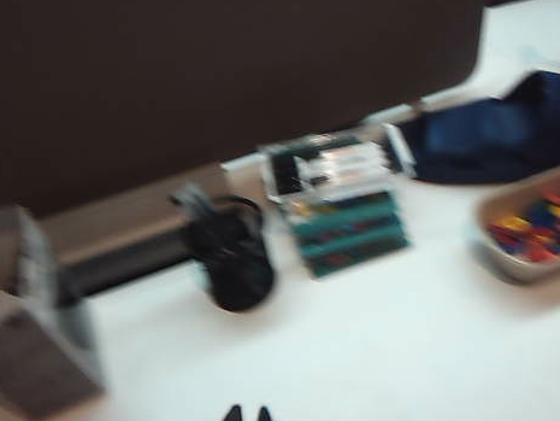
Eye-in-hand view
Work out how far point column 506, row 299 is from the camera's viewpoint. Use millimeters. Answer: I'd say 585 millimeters.
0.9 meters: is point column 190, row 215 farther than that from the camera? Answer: no
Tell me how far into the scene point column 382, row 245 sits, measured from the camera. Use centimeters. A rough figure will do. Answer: 66 centimeters from the camera.
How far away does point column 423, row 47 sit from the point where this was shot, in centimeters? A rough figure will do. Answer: Point column 423, row 47 sits about 77 centimeters away.
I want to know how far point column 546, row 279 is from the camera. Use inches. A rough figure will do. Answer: About 23 inches.
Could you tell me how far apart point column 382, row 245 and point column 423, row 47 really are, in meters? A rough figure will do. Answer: That's roughly 0.31 meters.
